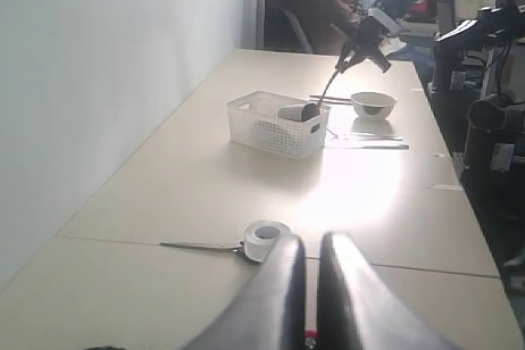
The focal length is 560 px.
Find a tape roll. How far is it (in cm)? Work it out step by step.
Pixel: (263, 234)
Edge pixels: (245, 255), (277, 222)
Apparent span = √((277 − 245)² + (255 − 222)²) = 46 px
Physical span ≈ 6.1 cm
Distance = focal length × physical span / apparent span = 560 × 6.1 / 46 = 74.3 cm
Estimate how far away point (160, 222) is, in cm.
82.9
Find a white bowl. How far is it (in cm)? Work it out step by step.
Pixel: (374, 106)
Edge pixels: (353, 106), (394, 106)
Apparent span = 394 − 353 = 41 px
Physical span ≈ 9.4 cm
Distance = focal length × physical span / apparent span = 560 × 9.4 / 41 = 128.4 cm
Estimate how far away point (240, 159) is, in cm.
104.6
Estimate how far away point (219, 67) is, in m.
1.61
